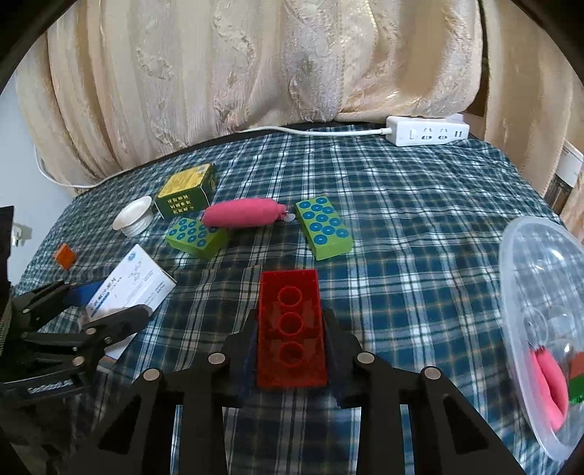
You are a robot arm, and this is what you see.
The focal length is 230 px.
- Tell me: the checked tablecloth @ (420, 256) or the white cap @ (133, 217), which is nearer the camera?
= checked tablecloth
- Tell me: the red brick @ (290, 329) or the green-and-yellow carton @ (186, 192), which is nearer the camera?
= red brick
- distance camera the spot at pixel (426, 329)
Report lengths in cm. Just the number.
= 12.0
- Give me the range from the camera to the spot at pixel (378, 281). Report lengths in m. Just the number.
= 0.149
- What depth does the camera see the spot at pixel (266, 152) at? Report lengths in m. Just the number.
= 0.324
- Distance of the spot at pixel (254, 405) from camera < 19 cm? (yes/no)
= yes
